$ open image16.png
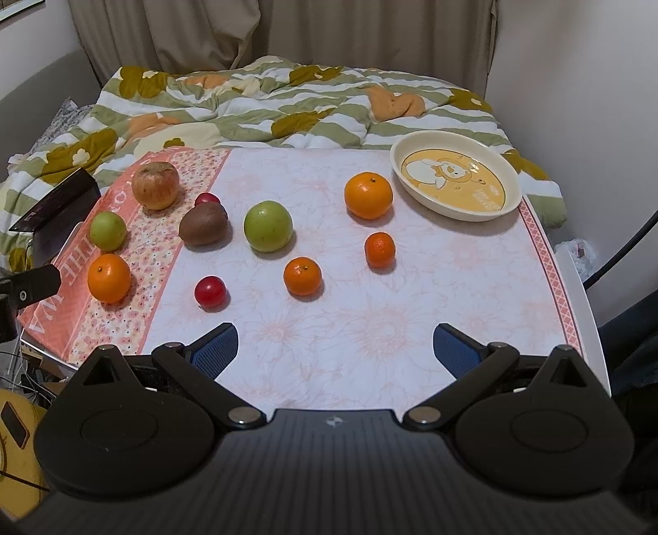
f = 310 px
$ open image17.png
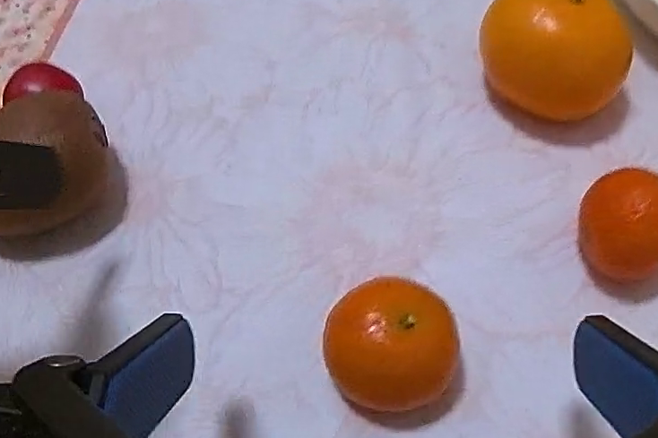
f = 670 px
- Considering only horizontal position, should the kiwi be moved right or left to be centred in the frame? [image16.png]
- right
